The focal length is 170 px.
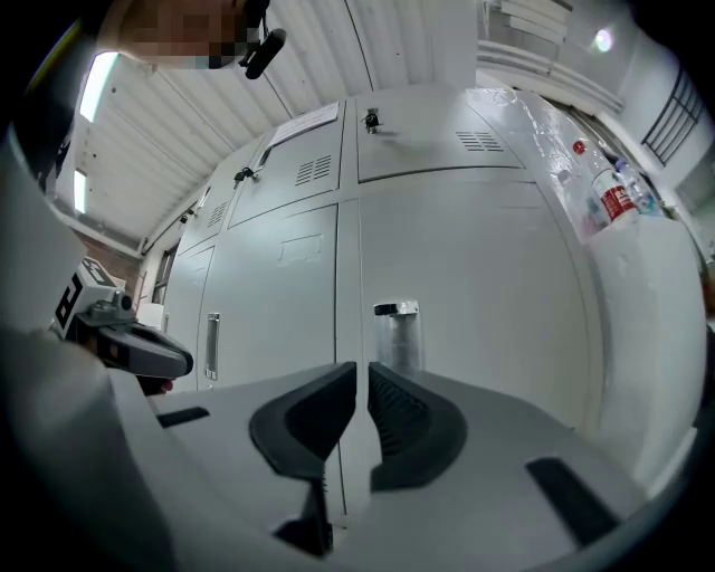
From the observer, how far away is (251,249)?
24.7 cm

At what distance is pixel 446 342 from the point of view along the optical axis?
0.141 m

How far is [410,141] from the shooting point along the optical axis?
226 millimetres

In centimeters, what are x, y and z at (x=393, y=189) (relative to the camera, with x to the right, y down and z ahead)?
(4.4, -12.3, 20.6)

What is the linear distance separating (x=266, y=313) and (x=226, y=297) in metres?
0.105

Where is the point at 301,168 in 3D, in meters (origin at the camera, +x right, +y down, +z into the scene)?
(-0.116, -0.221, 0.281)

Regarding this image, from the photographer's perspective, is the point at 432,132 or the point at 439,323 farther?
the point at 432,132

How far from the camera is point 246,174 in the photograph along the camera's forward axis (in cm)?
30.5

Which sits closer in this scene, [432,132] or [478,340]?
[478,340]

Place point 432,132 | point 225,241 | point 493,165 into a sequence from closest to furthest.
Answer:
1. point 493,165
2. point 432,132
3. point 225,241

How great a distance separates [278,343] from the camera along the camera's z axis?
186 millimetres

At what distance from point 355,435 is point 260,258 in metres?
0.261

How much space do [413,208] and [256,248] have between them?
242 mm

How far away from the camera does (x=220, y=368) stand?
200mm

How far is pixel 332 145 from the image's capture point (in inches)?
10.96

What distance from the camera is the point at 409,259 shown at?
17.3 centimetres

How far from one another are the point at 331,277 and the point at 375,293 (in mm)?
56

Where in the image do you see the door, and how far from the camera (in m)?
[469,325], 0.140 m
